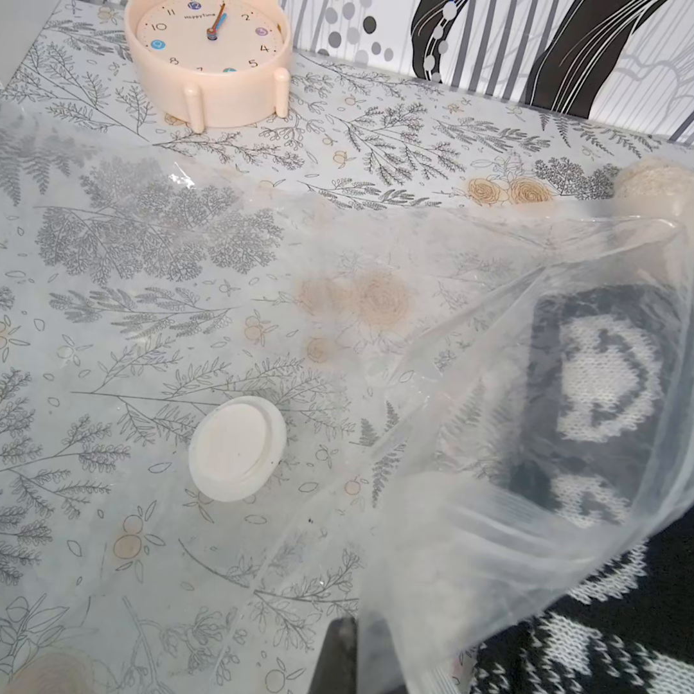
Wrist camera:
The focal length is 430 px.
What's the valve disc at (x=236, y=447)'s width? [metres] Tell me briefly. From the image, the width of the valve disc at (x=236, y=447) is estimated at 0.048 m.
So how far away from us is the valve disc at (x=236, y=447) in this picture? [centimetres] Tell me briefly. From the viewpoint of this photo, the valve disc at (x=236, y=447) is 23.8 cm away.
